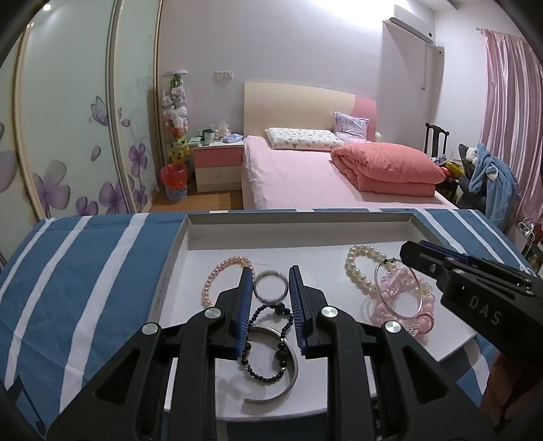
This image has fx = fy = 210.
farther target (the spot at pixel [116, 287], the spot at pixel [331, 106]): The spot at pixel [331, 106]
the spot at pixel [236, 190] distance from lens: 1.96 m
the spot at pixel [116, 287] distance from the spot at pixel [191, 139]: 1.85 m
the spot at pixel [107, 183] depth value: 1.00 m
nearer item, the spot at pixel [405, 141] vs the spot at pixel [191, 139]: The spot at pixel [191, 139]
